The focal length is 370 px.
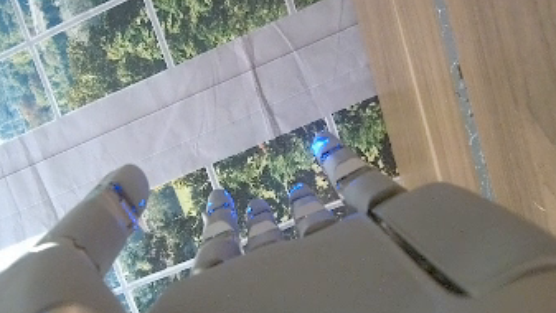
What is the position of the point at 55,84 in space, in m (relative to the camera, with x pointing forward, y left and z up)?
(0.559, 0.355, 0.105)

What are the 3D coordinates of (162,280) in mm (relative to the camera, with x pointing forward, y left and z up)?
(594, 191, -187)

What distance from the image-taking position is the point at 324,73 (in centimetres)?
55.8

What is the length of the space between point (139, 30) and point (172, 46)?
5.6 cm

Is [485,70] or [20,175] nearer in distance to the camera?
[485,70]

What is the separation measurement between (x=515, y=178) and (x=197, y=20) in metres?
0.45

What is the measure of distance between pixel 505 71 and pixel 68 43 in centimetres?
57.5

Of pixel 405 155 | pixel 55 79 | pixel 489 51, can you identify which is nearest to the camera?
pixel 489 51

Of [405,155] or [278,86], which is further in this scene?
[278,86]

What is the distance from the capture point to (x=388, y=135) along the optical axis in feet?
1.87

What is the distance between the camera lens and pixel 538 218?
25.2cm

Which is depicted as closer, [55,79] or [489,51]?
[489,51]

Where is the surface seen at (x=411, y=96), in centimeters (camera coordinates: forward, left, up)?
(41.6, -14.4, 6.1)

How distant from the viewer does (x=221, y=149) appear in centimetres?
57.1

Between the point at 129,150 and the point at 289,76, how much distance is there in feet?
0.89

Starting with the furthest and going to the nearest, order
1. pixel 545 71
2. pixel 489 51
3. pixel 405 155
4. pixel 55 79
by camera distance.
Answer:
pixel 55 79
pixel 405 155
pixel 489 51
pixel 545 71

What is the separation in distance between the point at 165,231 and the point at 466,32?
0.48 meters

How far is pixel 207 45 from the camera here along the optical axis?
55.2cm

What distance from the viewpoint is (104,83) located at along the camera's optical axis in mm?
559

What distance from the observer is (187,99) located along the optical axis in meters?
0.56

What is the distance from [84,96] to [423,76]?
0.48 m

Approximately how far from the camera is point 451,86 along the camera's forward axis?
1.041 ft

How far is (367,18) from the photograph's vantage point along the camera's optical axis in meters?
0.50
